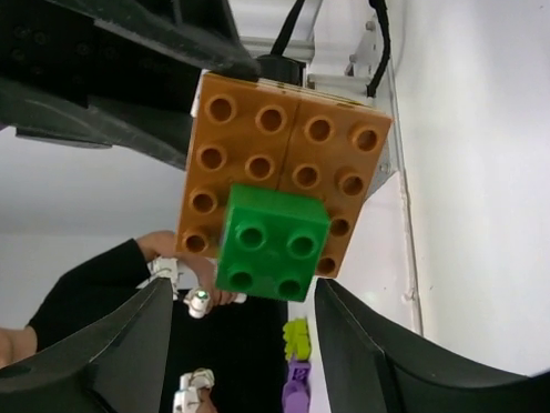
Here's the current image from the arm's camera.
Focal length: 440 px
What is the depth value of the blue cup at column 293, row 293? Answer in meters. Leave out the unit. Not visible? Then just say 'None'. None
From this vantage point, how far off is the green brick at column 272, row 239? Answer in meters. Leave out the unit. Not visible? Then just say 'None'. 0.13
Can you tell how far the spot at pixel column 505, row 111 is from the camera? Answer in meters. Leave out the unit. 0.30
